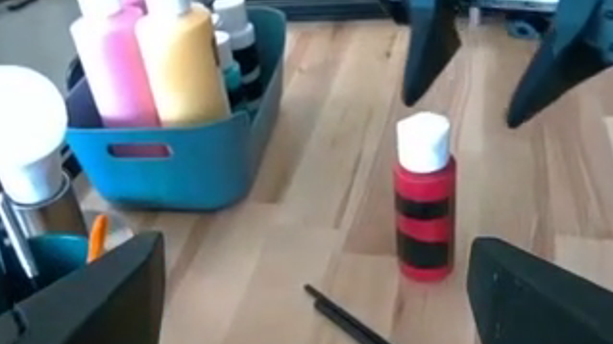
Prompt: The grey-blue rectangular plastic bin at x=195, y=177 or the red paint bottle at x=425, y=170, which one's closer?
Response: It's the red paint bottle.

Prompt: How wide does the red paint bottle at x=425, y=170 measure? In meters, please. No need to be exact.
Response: The red paint bottle at x=425, y=170: about 0.03 meters.

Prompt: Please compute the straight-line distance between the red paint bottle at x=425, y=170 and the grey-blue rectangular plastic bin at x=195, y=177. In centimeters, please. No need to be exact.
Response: It comes to 17 centimeters.

